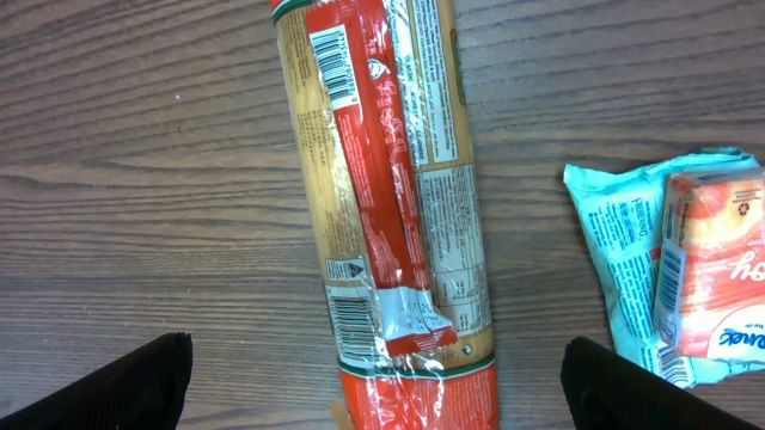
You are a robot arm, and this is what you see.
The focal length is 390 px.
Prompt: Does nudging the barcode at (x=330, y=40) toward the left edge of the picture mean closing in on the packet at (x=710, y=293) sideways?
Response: no

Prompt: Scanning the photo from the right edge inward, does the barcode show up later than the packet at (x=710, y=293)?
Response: yes

